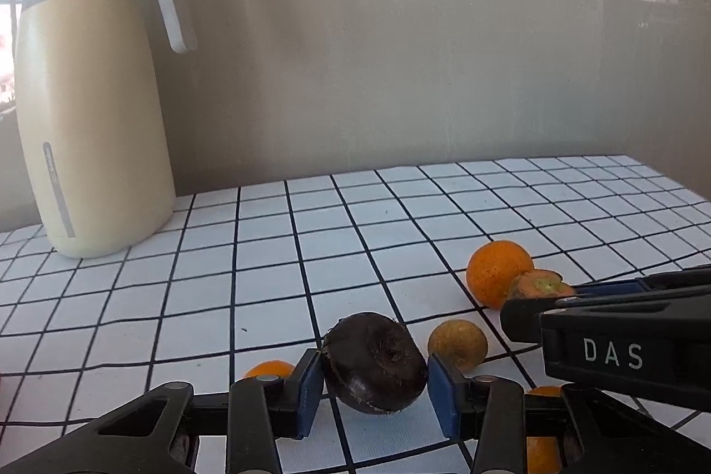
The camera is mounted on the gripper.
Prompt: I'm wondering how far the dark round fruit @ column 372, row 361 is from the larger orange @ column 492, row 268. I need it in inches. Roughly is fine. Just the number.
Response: 4

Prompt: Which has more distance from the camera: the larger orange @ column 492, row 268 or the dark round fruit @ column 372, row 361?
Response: larger orange

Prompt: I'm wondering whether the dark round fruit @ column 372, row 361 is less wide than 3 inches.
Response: yes

